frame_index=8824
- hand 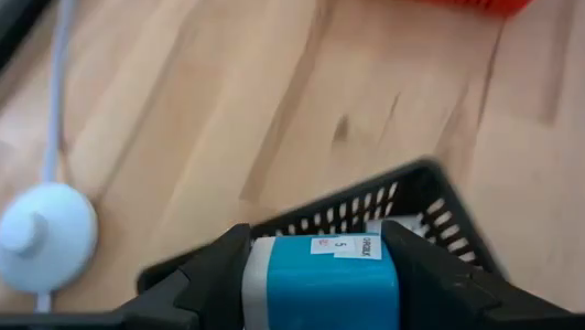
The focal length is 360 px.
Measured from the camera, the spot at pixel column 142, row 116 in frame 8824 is 256 mm away.
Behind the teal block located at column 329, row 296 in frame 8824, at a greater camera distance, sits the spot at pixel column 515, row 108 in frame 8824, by 160 mm.
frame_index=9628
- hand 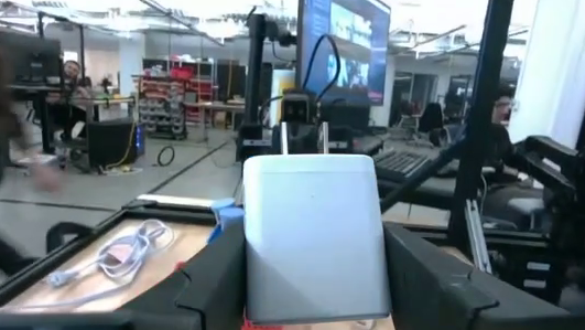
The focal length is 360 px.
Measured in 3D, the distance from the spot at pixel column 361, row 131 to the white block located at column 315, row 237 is 1335 mm.
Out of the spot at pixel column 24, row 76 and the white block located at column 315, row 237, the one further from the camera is the spot at pixel column 24, row 76.
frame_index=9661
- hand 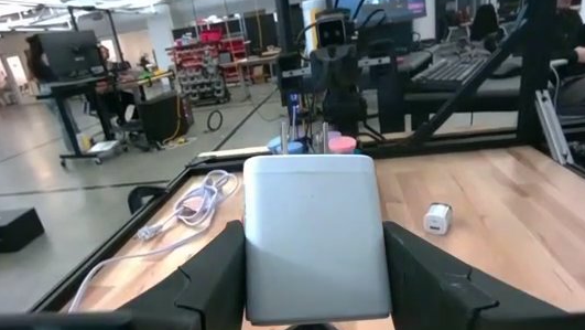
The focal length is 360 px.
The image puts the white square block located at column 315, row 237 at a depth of 91 mm.
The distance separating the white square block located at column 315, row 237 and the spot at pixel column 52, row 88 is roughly 4275 mm.
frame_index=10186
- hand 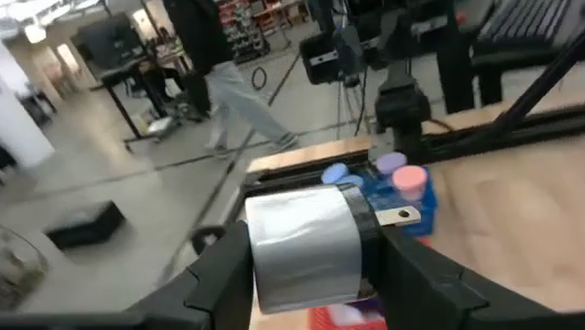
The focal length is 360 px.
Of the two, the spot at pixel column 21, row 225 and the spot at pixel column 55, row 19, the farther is the spot at pixel column 55, row 19.
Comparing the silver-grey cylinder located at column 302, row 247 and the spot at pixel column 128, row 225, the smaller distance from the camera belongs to the silver-grey cylinder located at column 302, row 247.
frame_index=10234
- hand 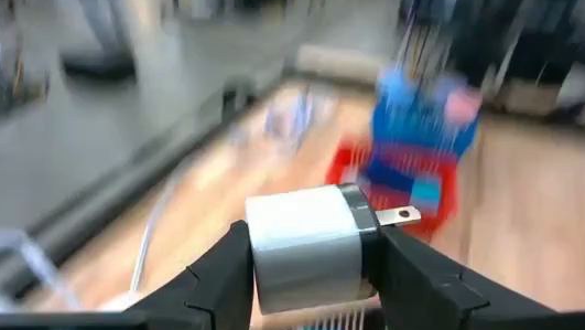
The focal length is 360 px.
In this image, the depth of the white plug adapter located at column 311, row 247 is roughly 89 mm.
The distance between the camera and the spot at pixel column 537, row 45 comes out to 855 mm.
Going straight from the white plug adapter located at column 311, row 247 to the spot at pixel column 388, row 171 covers 392 mm.
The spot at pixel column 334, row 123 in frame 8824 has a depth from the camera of 242 mm.
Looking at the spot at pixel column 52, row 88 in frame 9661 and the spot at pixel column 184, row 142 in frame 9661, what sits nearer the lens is the spot at pixel column 52, row 88 in frame 9661.
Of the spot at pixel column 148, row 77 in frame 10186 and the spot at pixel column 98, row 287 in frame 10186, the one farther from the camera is the spot at pixel column 148, row 77 in frame 10186.
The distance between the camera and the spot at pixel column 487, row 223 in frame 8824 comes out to 210 mm.
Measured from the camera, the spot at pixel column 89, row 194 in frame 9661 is 3146 mm away.
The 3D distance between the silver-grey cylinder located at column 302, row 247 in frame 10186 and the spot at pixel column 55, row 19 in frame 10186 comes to 6181 mm.
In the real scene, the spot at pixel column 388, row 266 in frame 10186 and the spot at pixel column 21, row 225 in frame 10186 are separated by 4397 mm, point to point.
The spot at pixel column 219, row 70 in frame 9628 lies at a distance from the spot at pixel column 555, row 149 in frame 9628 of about 4819 mm.
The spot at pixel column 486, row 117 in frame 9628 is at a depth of 697 mm.
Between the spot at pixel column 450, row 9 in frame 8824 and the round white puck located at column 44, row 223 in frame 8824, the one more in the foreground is the round white puck located at column 44, row 223 in frame 8824.
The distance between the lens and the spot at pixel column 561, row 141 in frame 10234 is 619 mm.
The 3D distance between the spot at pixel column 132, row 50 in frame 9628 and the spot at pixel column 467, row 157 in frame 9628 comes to 5156 mm.
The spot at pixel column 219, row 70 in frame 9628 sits 5104 mm from the camera.
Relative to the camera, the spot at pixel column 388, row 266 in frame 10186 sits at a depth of 88 mm.
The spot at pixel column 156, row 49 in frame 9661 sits 5007 mm from the camera.
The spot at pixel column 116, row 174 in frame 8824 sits 241 mm from the camera.
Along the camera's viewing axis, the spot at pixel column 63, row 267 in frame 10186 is 2510 mm out.
